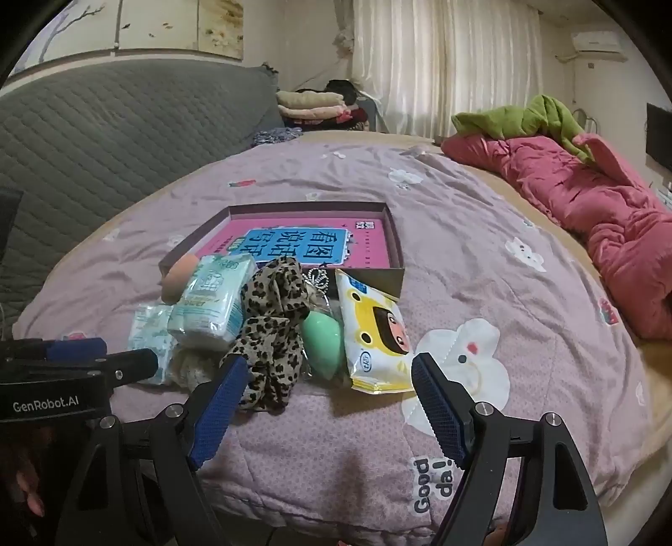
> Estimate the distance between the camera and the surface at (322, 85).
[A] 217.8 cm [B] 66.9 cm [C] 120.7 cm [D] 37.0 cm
A
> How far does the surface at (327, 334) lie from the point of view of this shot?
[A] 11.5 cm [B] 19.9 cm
B
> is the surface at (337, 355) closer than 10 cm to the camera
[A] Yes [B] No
B
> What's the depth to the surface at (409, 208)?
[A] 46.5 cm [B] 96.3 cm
A
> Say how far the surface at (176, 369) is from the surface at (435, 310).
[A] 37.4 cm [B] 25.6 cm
B
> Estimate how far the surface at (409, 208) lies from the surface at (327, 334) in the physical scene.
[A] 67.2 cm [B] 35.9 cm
B
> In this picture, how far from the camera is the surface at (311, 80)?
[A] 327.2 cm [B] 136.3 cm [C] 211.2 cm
C
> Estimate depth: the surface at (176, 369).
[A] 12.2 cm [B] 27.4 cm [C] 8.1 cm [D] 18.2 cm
D
